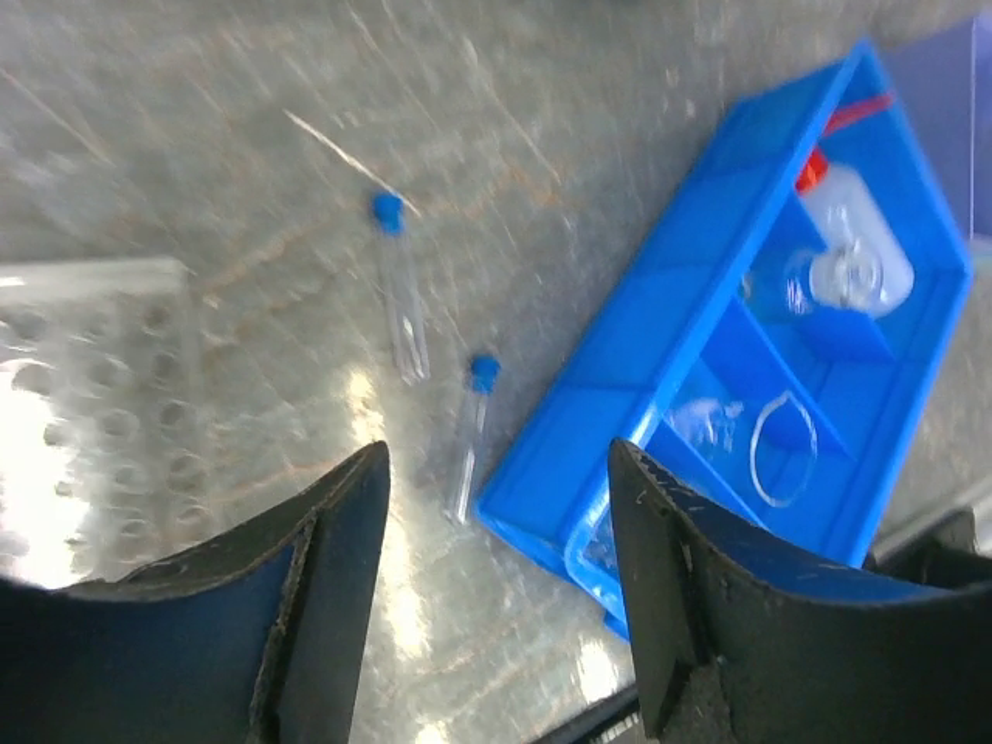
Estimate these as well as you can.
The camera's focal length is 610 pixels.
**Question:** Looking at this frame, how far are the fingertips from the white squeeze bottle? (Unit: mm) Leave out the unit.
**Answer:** 274

